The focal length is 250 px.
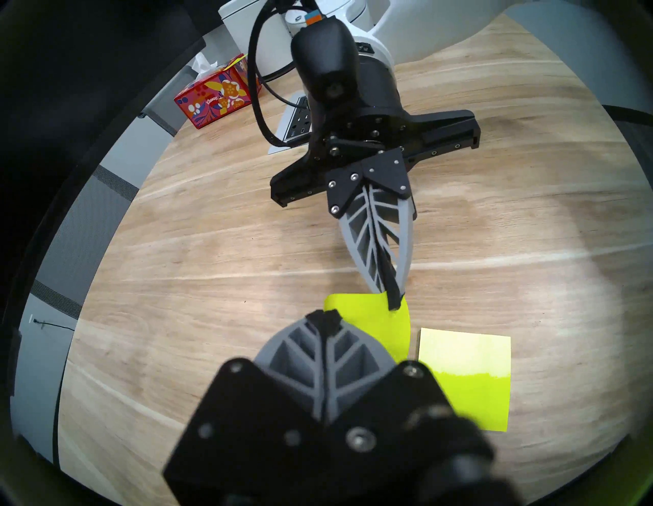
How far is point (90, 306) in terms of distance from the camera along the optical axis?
0.473m

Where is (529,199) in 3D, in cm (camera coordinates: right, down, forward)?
(22.8, -5.7, 24.6)

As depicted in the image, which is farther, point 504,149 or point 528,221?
point 504,149

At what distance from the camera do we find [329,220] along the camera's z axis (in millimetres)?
333

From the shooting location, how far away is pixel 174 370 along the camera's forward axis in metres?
0.300

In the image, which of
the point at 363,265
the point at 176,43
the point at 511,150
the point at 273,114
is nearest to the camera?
the point at 363,265

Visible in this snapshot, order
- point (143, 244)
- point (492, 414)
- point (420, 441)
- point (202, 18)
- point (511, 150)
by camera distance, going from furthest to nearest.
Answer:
point (202, 18), point (143, 244), point (511, 150), point (492, 414), point (420, 441)

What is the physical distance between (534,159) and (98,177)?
1.079m

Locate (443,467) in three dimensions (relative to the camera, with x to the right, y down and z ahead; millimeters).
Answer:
(21, 38, 36)

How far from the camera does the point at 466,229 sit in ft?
0.846

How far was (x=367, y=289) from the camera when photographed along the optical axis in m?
0.265

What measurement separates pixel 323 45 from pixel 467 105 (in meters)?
0.360

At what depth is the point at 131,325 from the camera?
14.91 inches

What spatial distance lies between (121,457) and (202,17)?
4.984 ft

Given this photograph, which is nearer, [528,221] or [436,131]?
[436,131]

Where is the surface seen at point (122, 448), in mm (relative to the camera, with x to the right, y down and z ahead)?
(-288, 281, 262)

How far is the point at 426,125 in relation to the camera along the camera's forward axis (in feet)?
0.480

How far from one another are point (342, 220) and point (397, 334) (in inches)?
2.93

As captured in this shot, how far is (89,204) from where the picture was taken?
649 mm

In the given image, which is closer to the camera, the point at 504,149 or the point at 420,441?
the point at 420,441

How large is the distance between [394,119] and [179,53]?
0.909 feet

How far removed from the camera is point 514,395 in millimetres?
169

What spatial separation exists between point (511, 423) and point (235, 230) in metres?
0.413
